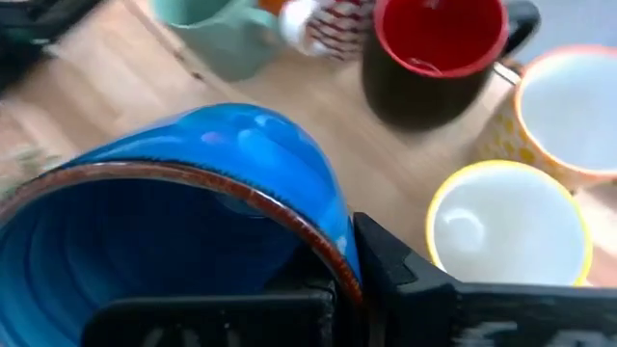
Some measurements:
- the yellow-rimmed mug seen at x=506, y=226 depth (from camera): 20.9 cm
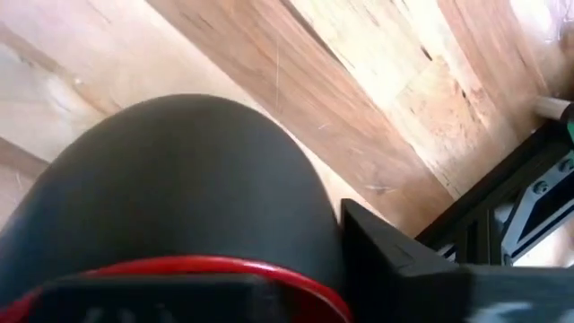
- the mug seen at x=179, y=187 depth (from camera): 6.1 cm
